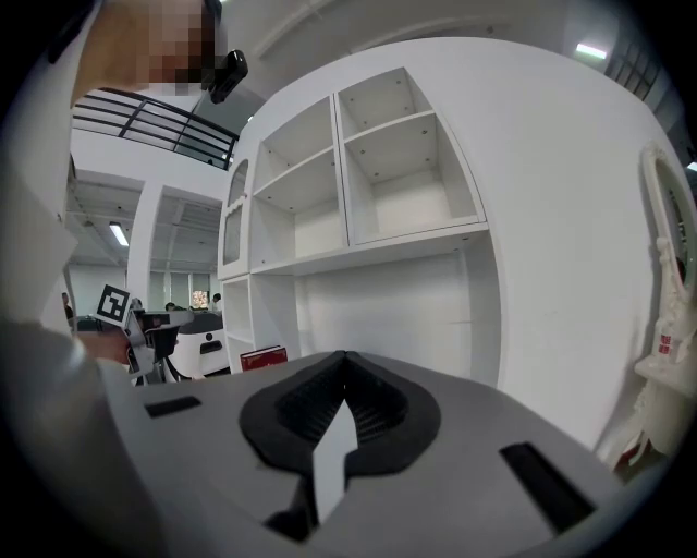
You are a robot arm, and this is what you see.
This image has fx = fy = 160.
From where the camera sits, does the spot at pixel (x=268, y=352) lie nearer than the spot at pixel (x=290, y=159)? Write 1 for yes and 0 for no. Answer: 1
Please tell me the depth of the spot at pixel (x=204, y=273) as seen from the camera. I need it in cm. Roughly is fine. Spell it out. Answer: Five hundred nine centimetres
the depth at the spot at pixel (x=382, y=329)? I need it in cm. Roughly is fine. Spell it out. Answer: Sixty centimetres
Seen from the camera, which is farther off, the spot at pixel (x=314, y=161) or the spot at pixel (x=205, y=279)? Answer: The spot at pixel (x=205, y=279)
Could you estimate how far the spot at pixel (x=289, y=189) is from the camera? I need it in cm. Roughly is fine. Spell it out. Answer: Fifty-seven centimetres
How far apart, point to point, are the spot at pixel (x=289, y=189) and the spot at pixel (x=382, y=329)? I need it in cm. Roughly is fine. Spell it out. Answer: Sixty-five centimetres
